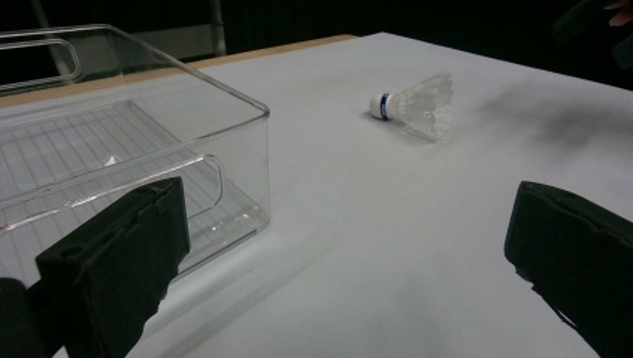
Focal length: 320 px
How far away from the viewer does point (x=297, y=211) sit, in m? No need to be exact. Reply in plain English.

Point (x=297, y=211) has a depth from the camera of 0.22 m.

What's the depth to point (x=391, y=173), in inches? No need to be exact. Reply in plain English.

The camera sees point (x=391, y=173) at a depth of 10 in.

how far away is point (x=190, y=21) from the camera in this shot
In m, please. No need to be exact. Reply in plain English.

The camera sees point (x=190, y=21) at a depth of 1.20 m.

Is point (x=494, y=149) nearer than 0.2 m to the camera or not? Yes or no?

no

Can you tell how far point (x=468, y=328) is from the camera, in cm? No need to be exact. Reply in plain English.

Point (x=468, y=328) lies at roughly 16 cm from the camera.

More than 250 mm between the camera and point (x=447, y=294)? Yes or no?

no

